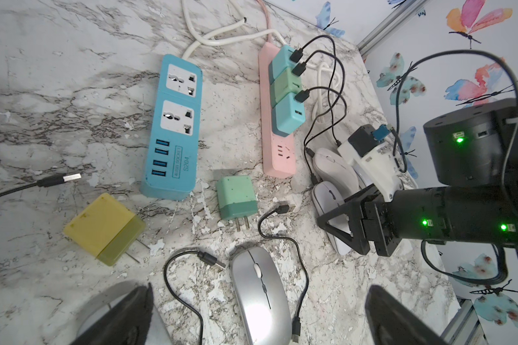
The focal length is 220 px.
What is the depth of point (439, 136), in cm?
18.5
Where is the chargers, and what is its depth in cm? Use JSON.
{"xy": [288, 120], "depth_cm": 29.4}
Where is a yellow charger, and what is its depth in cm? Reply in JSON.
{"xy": [105, 231], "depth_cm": 18.0}
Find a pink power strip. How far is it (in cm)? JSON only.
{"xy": [279, 161], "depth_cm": 31.1}
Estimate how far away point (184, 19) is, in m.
0.337
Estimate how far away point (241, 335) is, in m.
0.237
